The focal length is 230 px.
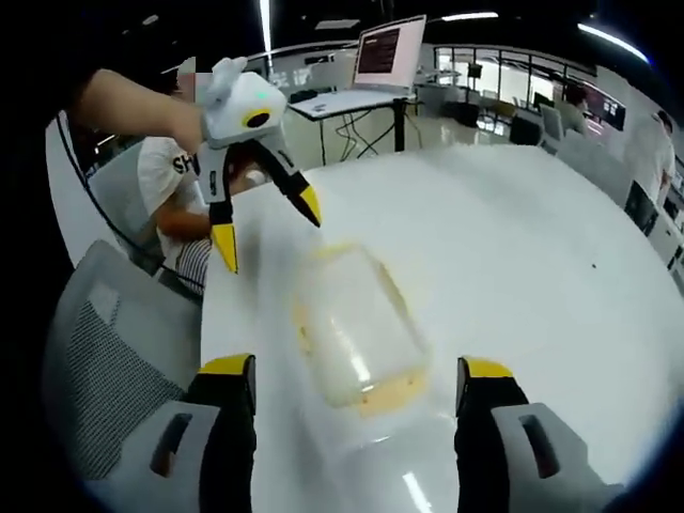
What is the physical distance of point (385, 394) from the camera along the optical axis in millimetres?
171

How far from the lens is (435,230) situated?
0.312m

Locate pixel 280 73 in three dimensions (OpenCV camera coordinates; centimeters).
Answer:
(-165.3, -443.3, 382.0)

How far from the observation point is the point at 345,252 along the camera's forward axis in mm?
296

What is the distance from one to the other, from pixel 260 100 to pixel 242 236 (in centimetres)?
24.7

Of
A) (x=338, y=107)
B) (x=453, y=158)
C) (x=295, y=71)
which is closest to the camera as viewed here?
(x=338, y=107)

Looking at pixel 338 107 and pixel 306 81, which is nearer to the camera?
pixel 338 107

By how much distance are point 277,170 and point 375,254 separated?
0.158m

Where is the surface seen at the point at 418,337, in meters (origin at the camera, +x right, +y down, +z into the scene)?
(0.067, 0.076, 0.206)

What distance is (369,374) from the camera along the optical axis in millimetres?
186

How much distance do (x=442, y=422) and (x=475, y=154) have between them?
65.2 centimetres

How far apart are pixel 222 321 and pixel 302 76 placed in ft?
19.000

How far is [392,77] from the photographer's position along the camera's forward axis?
0.448 meters

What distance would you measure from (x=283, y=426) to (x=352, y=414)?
63 mm

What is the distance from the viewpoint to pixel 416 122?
3.498 meters

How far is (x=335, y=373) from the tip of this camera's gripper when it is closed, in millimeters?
83

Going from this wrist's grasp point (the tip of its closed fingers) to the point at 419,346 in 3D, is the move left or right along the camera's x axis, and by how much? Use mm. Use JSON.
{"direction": "right", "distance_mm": 55}

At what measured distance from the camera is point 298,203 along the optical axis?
24.3 cm

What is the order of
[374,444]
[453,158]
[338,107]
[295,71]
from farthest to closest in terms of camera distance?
[295,71] → [453,158] → [338,107] → [374,444]

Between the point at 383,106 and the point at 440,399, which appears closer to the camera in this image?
the point at 440,399

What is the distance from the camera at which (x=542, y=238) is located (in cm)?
28.0

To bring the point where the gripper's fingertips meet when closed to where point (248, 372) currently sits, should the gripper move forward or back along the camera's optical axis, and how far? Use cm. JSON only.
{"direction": "back", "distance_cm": 3.9}

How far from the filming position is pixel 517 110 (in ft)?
8.960

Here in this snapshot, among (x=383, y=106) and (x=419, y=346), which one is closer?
(x=419, y=346)

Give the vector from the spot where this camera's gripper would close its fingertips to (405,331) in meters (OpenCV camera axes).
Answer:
(0.044, 0.016, 0.085)

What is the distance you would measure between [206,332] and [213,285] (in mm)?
75

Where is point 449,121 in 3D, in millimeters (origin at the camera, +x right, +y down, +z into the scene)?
(2027, -2836, 3680)
